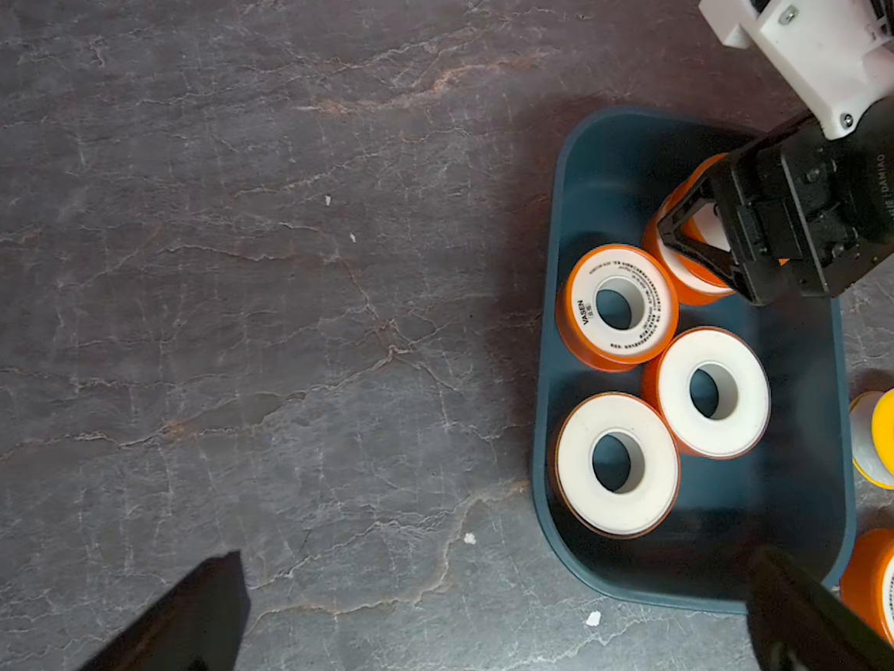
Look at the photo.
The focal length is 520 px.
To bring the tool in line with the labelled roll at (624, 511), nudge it right.
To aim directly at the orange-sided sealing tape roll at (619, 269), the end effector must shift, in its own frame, down.
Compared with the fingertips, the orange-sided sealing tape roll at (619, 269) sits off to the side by 78 mm to the right.
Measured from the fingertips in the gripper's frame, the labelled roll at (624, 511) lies 70 mm to the right, 140 mm down and 135 mm forward.
